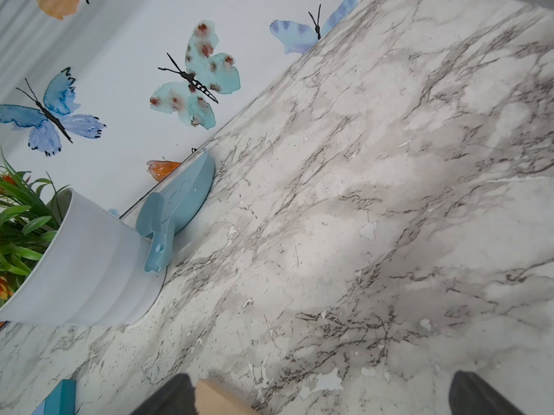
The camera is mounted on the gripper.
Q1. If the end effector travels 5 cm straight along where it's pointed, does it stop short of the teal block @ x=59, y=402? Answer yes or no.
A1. yes

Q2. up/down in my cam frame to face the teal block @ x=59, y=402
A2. down

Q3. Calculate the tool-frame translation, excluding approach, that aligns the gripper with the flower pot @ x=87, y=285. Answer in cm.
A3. 22.1 cm to the left, 6.9 cm down

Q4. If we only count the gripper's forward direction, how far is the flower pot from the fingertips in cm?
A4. 15.0 cm

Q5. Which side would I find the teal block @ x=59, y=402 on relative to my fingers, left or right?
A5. left

